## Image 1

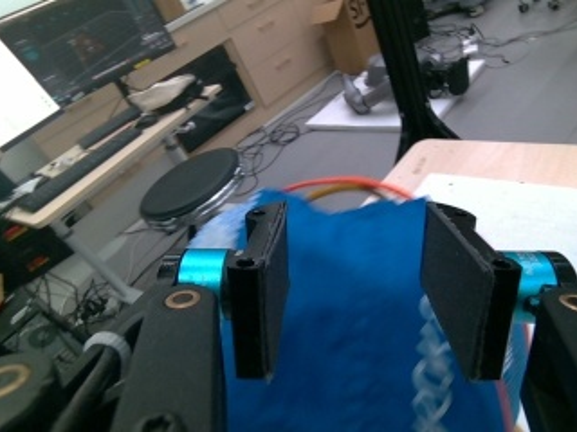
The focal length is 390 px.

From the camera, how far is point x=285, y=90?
Roughly 3.0 m.

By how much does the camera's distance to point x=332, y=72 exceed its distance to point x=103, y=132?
Roughly 1.5 m.

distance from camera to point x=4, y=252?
Roughly 2.4 m.

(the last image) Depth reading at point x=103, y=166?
Roughly 1.3 m.

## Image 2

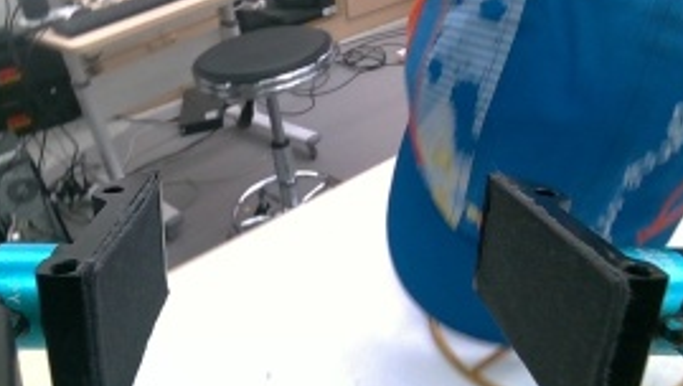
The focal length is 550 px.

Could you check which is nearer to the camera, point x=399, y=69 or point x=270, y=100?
Point x=270, y=100.

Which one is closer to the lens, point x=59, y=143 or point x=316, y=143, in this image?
Point x=316, y=143.

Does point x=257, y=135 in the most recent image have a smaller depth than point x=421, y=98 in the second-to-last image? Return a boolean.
False

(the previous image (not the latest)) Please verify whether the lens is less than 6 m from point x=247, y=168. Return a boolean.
True

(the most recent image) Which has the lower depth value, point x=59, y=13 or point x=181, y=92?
Point x=59, y=13.

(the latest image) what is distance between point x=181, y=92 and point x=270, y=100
Roughly 1.4 m.

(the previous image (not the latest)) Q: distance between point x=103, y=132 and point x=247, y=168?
Roughly 0.9 m.

